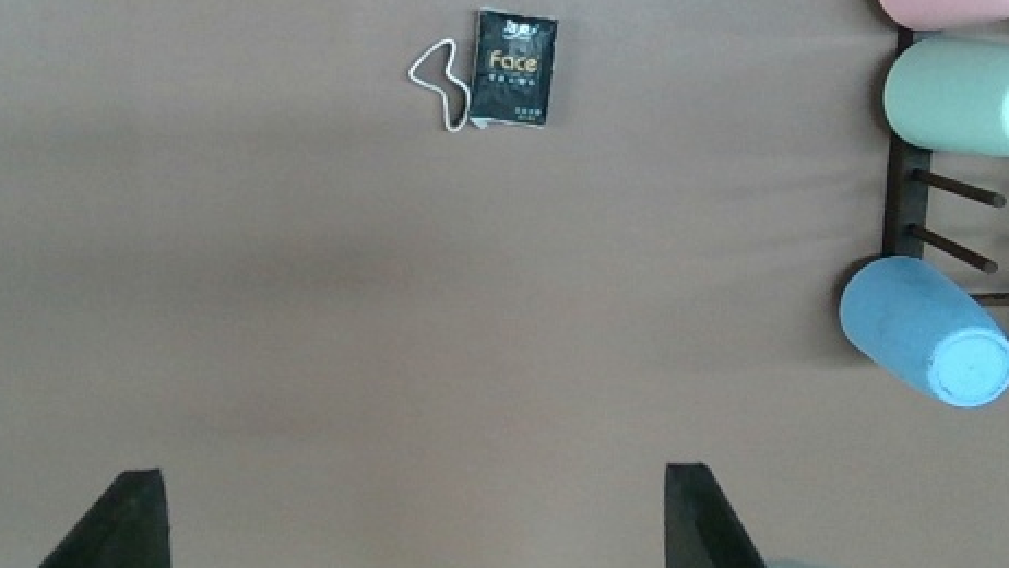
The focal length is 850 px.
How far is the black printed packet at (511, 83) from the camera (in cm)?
56.9
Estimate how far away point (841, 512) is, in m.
0.653
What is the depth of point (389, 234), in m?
0.614
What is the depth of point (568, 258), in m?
0.617
